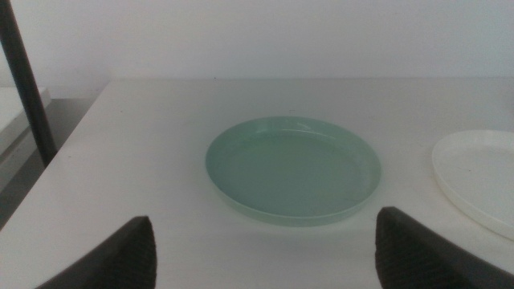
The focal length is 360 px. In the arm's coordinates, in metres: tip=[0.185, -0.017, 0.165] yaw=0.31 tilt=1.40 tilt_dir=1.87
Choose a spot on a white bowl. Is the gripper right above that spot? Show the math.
White bowl: at (478, 181)
Spot straight below the gripper: below the image
Gap right in the image: about 0.244 m
Gap up in the image: about 0.230 m
Image right, in the arm's axes = (cos(yaw), sin(yaw)) = (cos(0.31), sin(0.31)) = (0.952, 0.305)
Image up, in the arm's axes = (-sin(yaw), cos(yaw)) = (-0.305, 0.952)
Move = gap right * image right + gap up * image up = 0.244 * (0.952, 0.305) + 0.230 * (-0.305, 0.952) = (0.162, 0.293) m
Goal = tip + move = (0.185, -0.017) + (0.162, 0.293) = (0.347, 0.276) m
Distance to move = sqrt(0.162^2 + 0.293^2) = 0.335 m
Lined up (within 0.02 m)? 0.335 >= 0.02, so no
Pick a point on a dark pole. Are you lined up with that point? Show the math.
Dark pole: at (25, 81)
Spot straight below the gripper: below the image
Gap right in the image: about -0.235 m
Gap up in the image: about 0.269 m
Image right, in the arm's axes = (cos(yaw), sin(yaw)) = (cos(0.31), sin(0.31)) = (0.952, 0.305)
Image up, in the arm's axes = (-sin(yaw), cos(yaw)) = (-0.305, 0.952)
Move = gap right * image right + gap up * image up = -0.235 * (0.952, 0.305) + 0.269 * (-0.305, 0.952) = (-0.306, 0.184) m
Goal = tip + move = (0.185, -0.017) + (-0.306, 0.184) = (-0.121, 0.167) m
Distance to move = sqrt((-0.306)^2 + 0.184^2) = 0.357 m
Lined up (within 0.02 m)? 0.357 >= 0.02, so no
